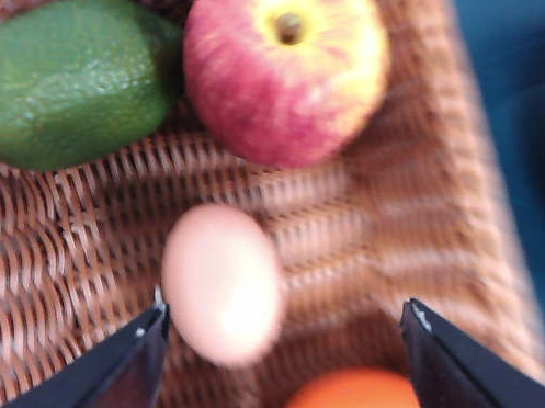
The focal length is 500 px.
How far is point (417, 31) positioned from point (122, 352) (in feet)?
0.468

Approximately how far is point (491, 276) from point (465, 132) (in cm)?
5.1

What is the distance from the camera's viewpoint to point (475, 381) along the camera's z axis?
88mm

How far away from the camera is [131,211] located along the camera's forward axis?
0.217m

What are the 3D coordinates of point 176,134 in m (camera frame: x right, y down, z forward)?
(-0.042, -0.031, 0.219)

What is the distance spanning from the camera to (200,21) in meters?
0.158

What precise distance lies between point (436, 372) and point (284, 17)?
111 millimetres

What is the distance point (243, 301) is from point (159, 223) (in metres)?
0.060

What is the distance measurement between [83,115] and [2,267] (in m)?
0.065

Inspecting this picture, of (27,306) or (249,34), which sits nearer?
(249,34)

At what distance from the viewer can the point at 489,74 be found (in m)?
0.234

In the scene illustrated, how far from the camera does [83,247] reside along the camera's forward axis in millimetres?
214

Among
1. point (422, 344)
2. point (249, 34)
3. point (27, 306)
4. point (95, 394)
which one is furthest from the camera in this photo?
point (27, 306)

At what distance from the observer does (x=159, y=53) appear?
18.0 cm

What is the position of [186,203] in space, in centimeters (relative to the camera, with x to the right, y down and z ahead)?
(-3.7, 0.0, 21.9)

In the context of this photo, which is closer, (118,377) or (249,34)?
(118,377)

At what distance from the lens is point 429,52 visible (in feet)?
0.569

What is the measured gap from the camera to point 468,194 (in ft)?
0.561

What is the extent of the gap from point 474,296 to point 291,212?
0.083 metres

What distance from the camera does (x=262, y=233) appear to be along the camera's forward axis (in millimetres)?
194

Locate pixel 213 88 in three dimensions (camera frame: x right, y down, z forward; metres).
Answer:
(-0.019, -0.037, 0.160)

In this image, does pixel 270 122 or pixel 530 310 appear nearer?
pixel 270 122

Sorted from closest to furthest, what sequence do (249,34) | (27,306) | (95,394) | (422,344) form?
(95,394) → (422,344) → (249,34) → (27,306)
